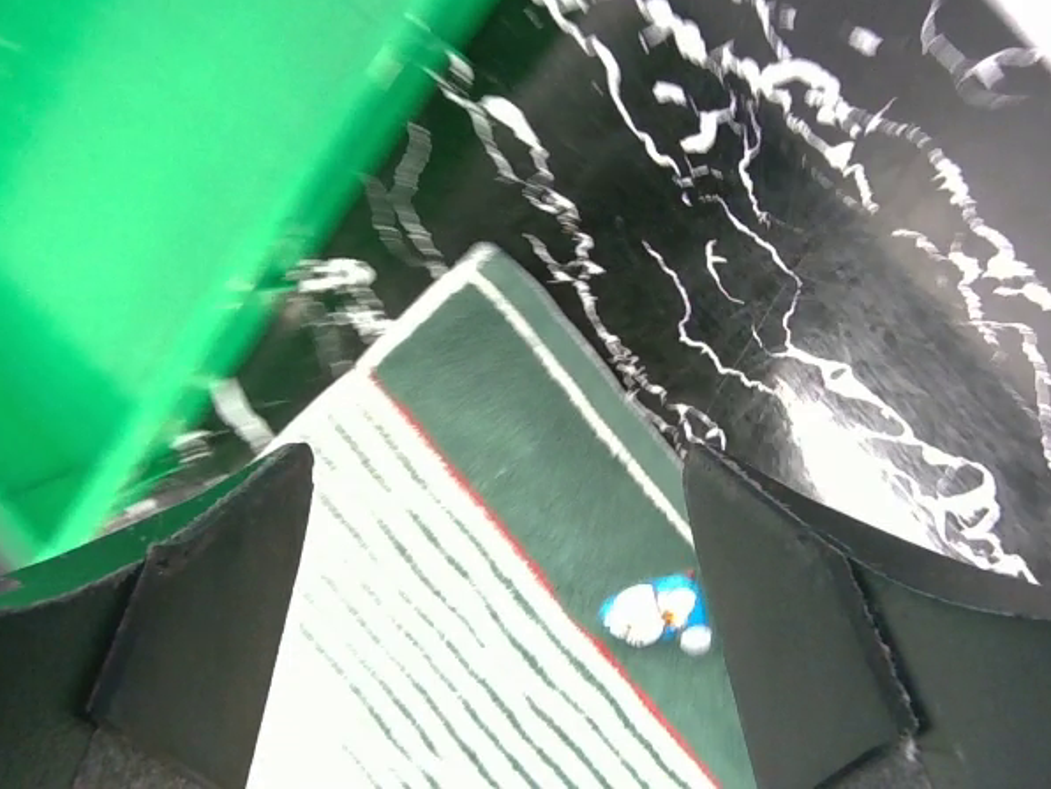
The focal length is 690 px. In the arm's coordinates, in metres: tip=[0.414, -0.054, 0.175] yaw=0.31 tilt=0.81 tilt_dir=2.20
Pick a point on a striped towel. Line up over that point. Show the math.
Striped towel: pixel (494, 488)
Where the gripper would land: (615, 377)
Gap right in the picture ≈ -0.056 m
Gap up in the picture ≈ -0.053 m
Picture right, in the arm's axes = (cos(yaw), sin(yaw)) = (cos(0.31), sin(0.31)) = (0.952, 0.305)
Picture up, in the arm's axes = (-sin(yaw), cos(yaw)) = (-0.305, 0.952)
Move = gap right × picture right + gap up × picture up = -0.056 × (0.952, 0.305) + (-0.053) × (-0.305, 0.952) = (-0.037, -0.068) m
Target = tip + move = (0.414, -0.054) + (-0.037, -0.068) = (0.377, -0.122) m
Distance to move = √((-0.037)² + (-0.068)²) = 0.077 m
Already lined up (within 0.02 m)? 0.077 ≥ 0.02, so no
